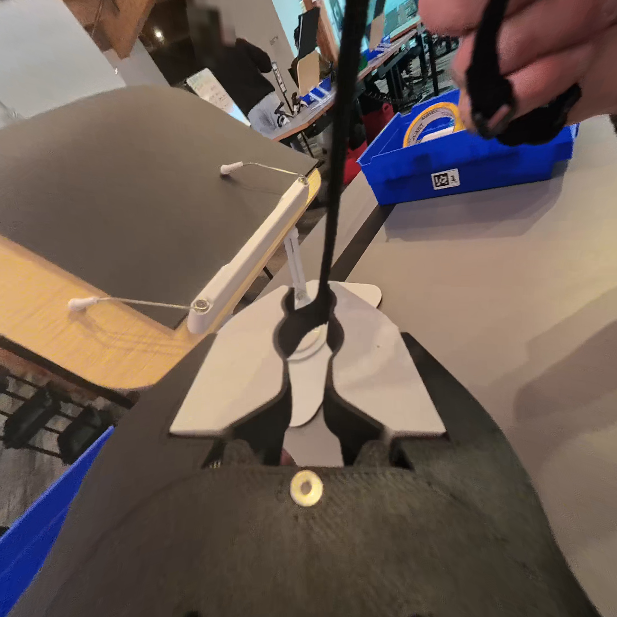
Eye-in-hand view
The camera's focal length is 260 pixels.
Q: Verify: the white bar near (254, 257) has smaller depth from the camera than the black strap near (337, 167).
A: No.
Q: Estimate the distance between the camera and the blue bin near (467, 167). (in inches) No need to be exact. Spell it out.
A: Sixteen inches.
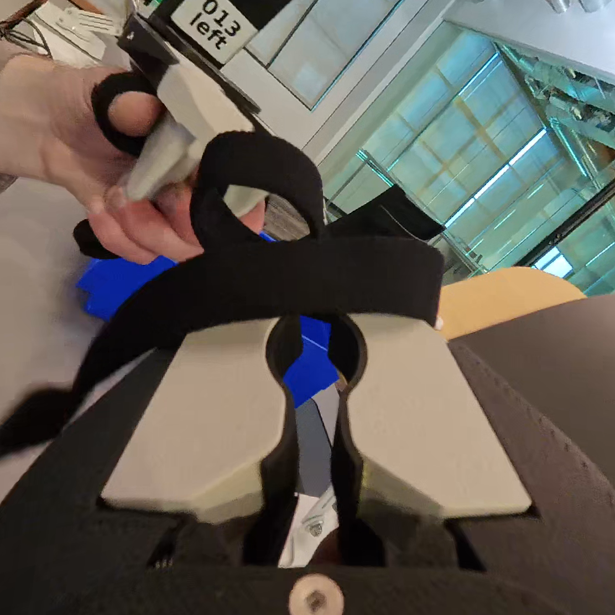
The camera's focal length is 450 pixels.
Q: Verify: the point at (199, 152) has smaller depth from the camera than the point at (283, 491).
A: No.
Q: Estimate the distance between the camera and the point at (120, 355). (in inches) No need to be exact. Spell it out.
A: Four inches.
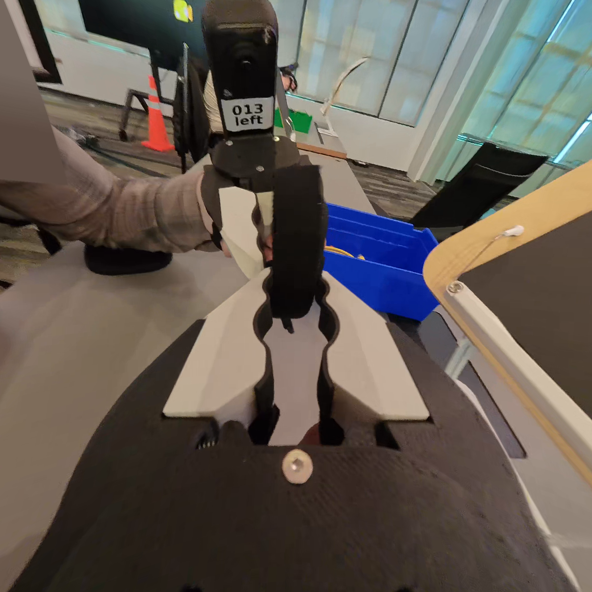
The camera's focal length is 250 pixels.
Q: Verify: the strap near (296, 237) has smaller depth from the camera than the point at (115, 133).
A: Yes.
Q: Estimate the distance between the camera and the point at (521, 104). (in inches) No need to be exact. Spell it out.
A: One hundred fifty-eight inches.
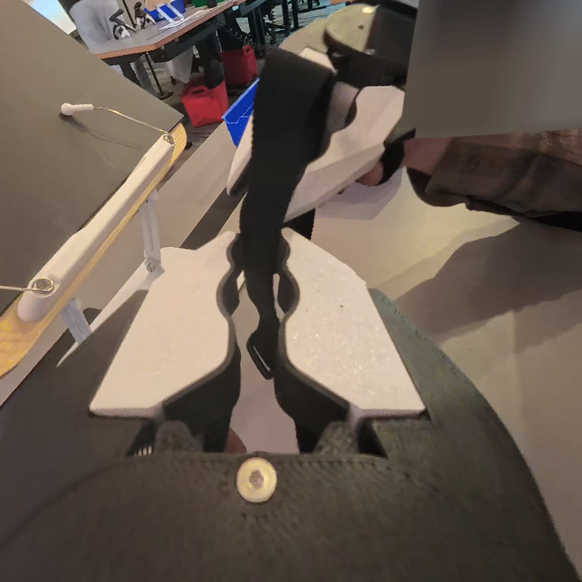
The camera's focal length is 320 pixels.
Q: Verify: the point at (71, 314) has smaller depth from the camera than the grey table near (496, 372).
A: Yes.
Q: Estimate the distance between the camera and the point at (339, 41). (in inches) No need to be exact. Spell it out.
A: Seven inches.
